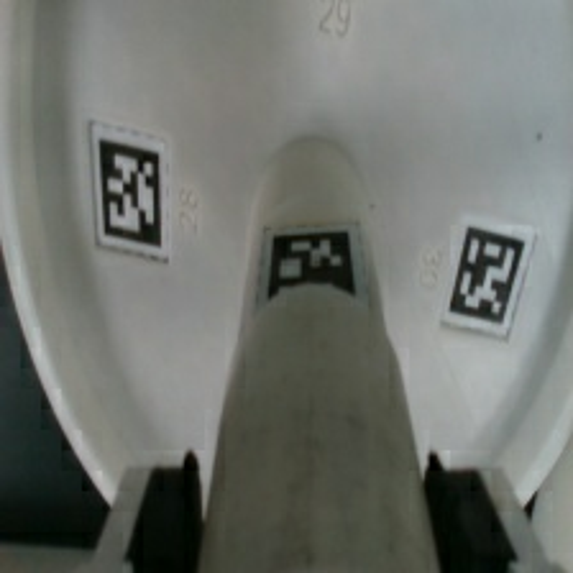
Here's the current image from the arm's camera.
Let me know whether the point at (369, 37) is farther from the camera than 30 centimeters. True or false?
False
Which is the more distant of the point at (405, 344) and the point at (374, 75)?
point at (405, 344)
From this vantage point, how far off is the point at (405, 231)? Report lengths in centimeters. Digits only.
13.8
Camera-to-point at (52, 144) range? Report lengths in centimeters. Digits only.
13.5
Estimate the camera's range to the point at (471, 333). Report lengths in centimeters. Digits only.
14.8
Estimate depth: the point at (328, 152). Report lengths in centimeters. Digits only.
12.8
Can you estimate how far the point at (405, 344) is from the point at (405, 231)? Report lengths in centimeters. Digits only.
2.6
